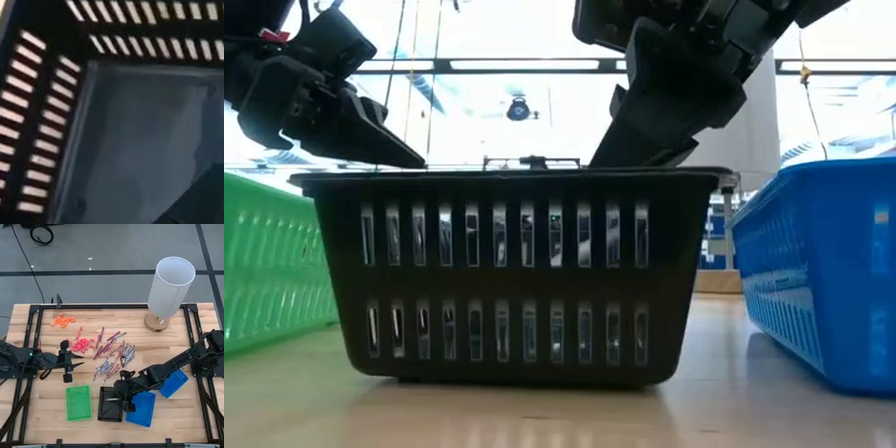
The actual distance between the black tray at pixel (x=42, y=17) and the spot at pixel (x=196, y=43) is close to 7 cm.
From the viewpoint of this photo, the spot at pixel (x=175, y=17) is 17 cm away.
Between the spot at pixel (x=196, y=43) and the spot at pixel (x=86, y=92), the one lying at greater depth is the spot at pixel (x=86, y=92).
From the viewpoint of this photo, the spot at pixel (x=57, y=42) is 20 cm away.
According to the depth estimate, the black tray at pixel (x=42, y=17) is 19 cm from the camera.
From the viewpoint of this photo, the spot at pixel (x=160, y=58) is 20 cm away.
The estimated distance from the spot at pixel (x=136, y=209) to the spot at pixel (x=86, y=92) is 6 cm.
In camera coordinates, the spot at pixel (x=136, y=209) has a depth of 18 cm.
